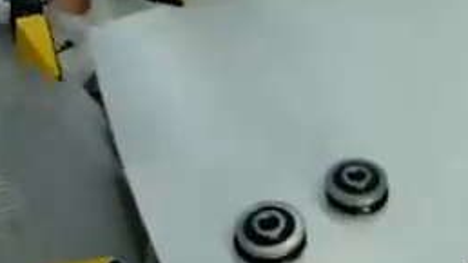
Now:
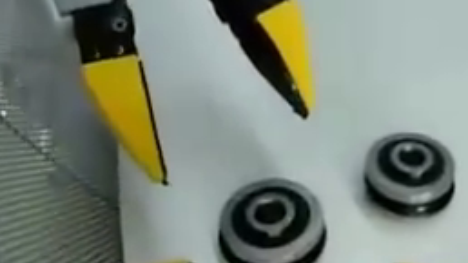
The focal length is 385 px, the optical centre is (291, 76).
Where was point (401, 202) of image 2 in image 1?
[352, 205]
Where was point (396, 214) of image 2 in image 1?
[349, 214]
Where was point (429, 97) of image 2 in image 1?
[363, 127]
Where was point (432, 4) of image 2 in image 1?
[360, 44]
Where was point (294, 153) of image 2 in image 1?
[271, 181]
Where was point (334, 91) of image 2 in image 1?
[291, 130]
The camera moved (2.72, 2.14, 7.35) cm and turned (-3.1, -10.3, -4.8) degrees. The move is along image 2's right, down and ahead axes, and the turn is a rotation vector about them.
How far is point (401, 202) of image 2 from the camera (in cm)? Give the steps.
In image 1: (352, 205)
Lens distortion: too large to triangulate
Depth by eye: about 15.4 cm
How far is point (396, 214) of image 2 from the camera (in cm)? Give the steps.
In image 1: (349, 214)
Lens distortion: too large to triangulate
Depth by eye: about 16.4 cm
